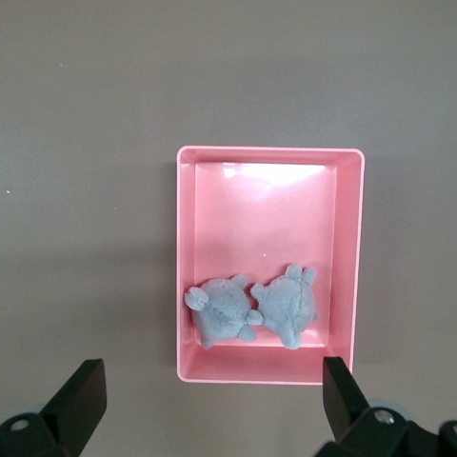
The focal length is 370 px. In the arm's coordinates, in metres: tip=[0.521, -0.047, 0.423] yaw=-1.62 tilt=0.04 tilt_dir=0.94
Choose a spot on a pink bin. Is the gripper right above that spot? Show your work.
Pink bin: at (260, 219)
Going straight down, the gripper lands at: (239, 243)
Offset right in the image ≈ 0.034 m
Offset up in the image ≈ 0.038 m
Image right, in the arm's axes = (cos(yaw), sin(yaw)) = (cos(-1.62), sin(-1.62)) = (-0.049, -0.999)
Image up, in the arm's axes = (-sin(yaw), cos(yaw)) = (0.999, -0.049)
Move = offset right · image right + offset up · image up = 0.034 · (-0.049, -0.999) + 0.038 · (0.999, -0.049) = (0.036, -0.036) m
New position = tip + move = (0.521, -0.047) + (0.036, -0.036) = (0.557, -0.083) m
Length of the move = √(0.036² + (-0.036)²) = 0.051 m
Lined up (within 0.02 m)? 0.051 ≥ 0.02, so no
